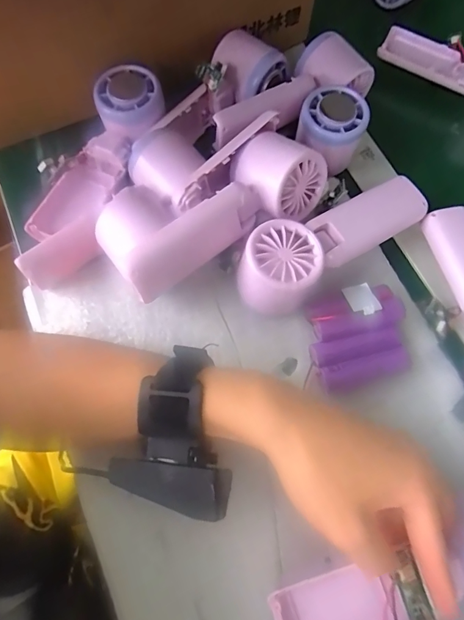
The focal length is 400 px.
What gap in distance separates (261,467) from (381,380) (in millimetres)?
109

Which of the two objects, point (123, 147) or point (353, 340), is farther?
point (123, 147)

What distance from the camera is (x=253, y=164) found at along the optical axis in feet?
0.996

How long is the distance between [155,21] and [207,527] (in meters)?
0.379

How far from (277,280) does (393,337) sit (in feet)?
0.326

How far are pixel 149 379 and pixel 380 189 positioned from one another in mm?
236

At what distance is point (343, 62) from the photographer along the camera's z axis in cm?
35.2

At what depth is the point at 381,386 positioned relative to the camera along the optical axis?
0.294 metres

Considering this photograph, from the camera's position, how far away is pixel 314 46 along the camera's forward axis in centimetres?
35.9

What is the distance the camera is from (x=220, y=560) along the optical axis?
10.02 inches

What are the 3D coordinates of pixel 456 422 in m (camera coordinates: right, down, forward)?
(0.164, 0.082, 0.291)

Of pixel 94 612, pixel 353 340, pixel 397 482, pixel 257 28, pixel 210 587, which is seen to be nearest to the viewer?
pixel 397 482

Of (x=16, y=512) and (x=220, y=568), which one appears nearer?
(x=220, y=568)

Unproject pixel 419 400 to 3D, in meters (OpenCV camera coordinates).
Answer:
(0.138, 0.066, 0.295)

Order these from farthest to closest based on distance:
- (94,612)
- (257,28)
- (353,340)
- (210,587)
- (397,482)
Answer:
(257,28) > (94,612) > (353,340) > (210,587) > (397,482)

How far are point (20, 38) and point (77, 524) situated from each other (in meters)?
0.422

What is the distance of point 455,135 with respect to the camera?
447 mm

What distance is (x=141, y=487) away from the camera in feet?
0.767

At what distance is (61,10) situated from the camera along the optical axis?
0.266 m

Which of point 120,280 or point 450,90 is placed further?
point 450,90

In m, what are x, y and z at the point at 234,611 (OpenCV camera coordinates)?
(0.001, 0.183, 0.243)

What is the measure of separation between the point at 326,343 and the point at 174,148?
0.663ft

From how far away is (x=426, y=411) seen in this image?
29.3 centimetres
